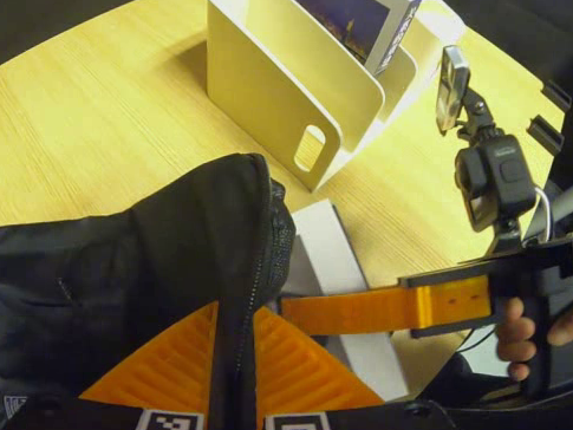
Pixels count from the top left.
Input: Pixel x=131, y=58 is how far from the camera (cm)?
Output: 50.6 cm
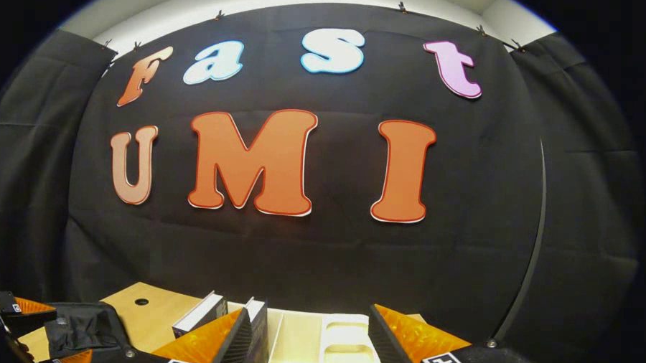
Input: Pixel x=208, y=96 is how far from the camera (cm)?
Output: 59.8 cm
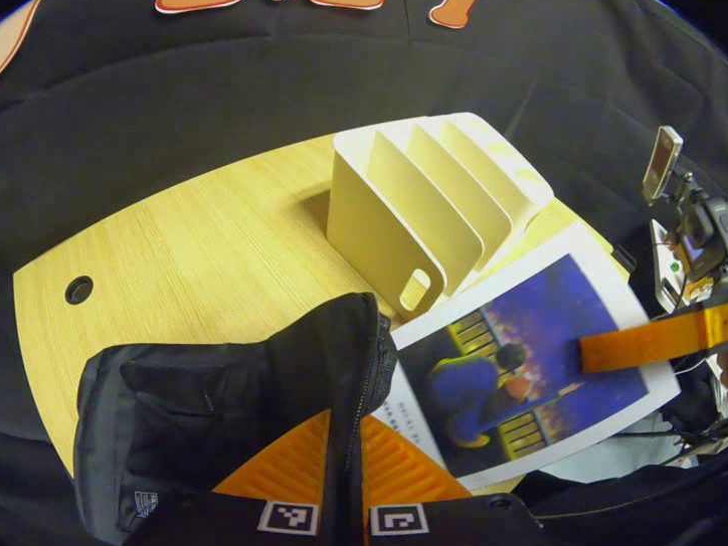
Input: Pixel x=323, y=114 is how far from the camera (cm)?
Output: 61.9 cm
